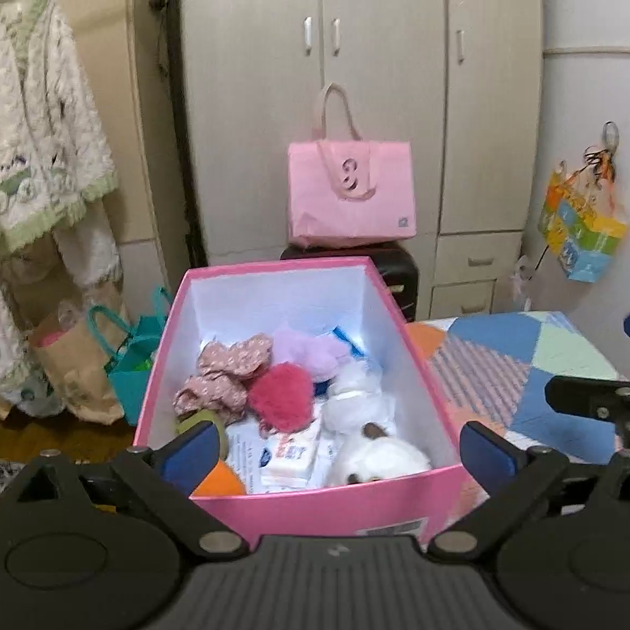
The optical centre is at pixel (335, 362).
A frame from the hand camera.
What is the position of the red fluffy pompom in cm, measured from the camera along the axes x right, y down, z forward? [-4.6, 5.3, 33.9]
